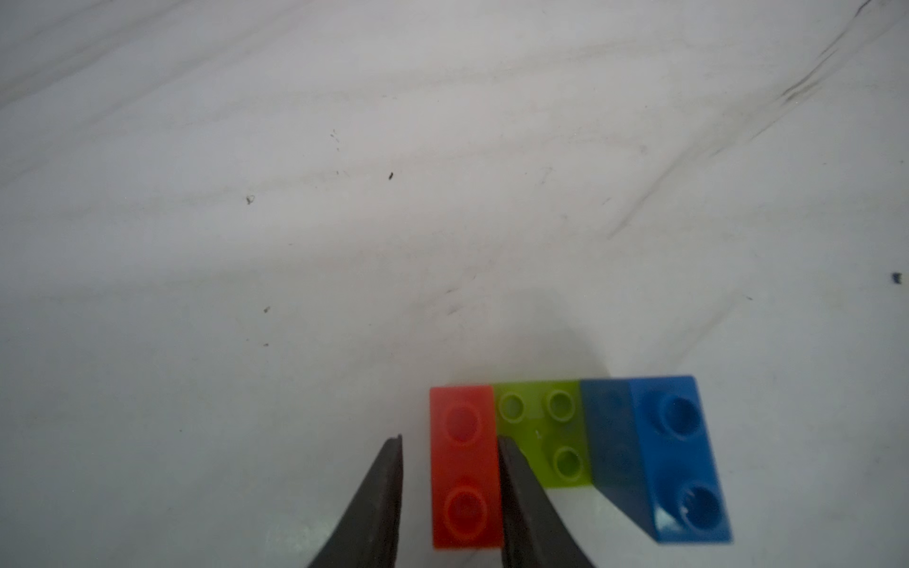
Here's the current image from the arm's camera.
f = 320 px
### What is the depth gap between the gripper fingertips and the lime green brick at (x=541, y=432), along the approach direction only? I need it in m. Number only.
0.008

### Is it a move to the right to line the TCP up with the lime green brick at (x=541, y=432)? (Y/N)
Y

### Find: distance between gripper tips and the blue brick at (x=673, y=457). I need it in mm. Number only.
57

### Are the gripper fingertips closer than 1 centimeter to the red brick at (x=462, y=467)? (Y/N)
N

